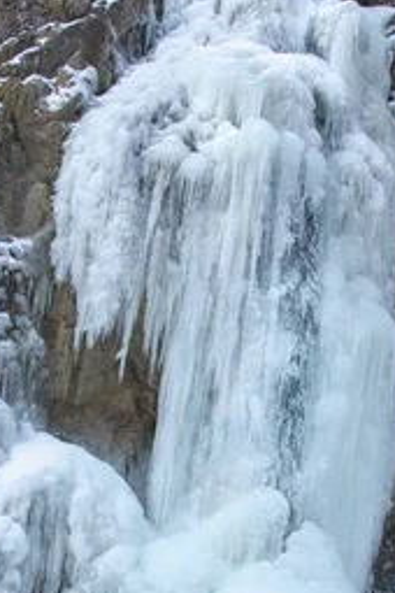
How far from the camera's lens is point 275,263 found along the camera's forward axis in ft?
28.7

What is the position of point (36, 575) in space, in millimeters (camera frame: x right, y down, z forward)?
(-1183, 2039, 7318)

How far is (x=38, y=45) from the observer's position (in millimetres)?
9728

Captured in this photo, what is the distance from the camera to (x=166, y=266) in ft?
28.6

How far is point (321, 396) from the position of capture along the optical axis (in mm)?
8655

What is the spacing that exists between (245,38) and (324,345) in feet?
10.7

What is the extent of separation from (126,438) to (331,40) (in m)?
4.44

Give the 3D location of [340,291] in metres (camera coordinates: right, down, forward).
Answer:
(1.27, -0.03, 9.06)

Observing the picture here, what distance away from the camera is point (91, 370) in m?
8.68

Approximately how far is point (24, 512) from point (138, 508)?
991mm

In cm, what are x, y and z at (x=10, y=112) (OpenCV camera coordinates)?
(-166, -161, 926)

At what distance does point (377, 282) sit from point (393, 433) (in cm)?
141

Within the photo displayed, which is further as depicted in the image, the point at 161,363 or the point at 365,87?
the point at 365,87

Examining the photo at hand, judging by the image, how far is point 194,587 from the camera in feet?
24.7

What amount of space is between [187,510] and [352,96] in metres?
4.33

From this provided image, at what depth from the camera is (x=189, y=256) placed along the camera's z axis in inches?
344

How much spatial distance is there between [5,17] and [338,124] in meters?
3.38

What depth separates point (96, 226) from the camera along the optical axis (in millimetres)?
8727

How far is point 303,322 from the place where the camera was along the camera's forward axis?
8719 mm

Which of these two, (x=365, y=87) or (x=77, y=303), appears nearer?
(x=77, y=303)

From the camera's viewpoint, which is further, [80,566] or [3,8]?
[3,8]
